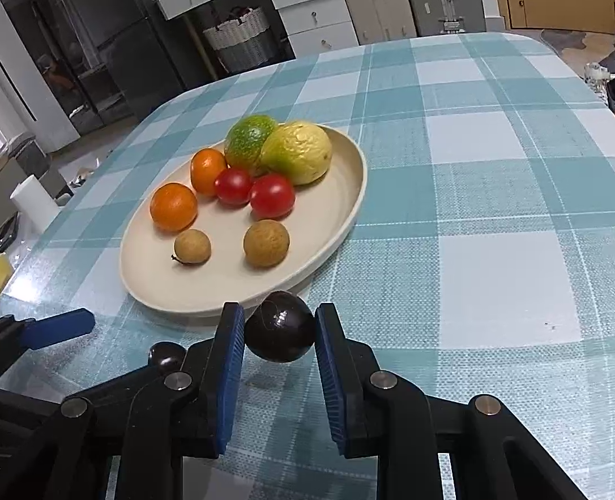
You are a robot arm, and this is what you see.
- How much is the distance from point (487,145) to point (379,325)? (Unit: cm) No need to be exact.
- Approximately 18 centimetres
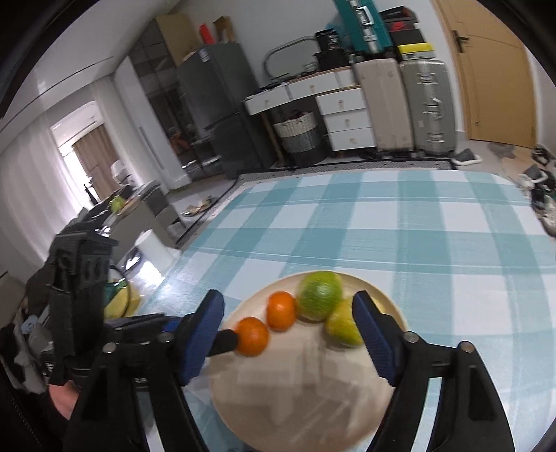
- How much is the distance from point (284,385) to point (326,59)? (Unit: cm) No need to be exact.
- Approximately 179 centimetres
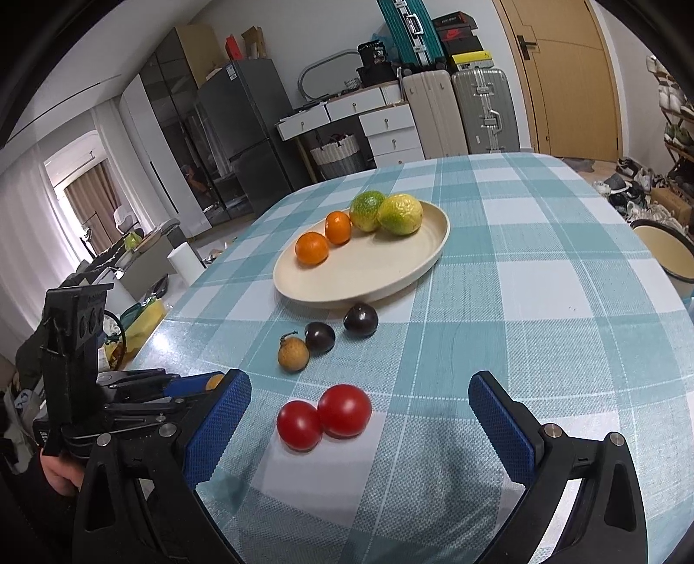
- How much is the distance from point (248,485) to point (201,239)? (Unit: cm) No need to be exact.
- Approximately 328 centimetres
